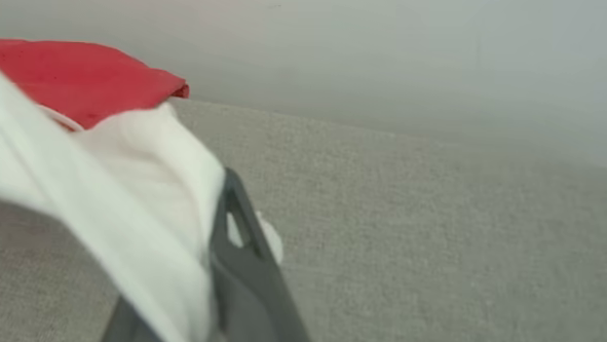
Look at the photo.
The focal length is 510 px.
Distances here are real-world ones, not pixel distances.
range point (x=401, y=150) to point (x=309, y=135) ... 5.6 centimeters
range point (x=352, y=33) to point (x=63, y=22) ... 25.7 centimeters
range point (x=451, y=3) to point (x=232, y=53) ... 18.1 centimeters
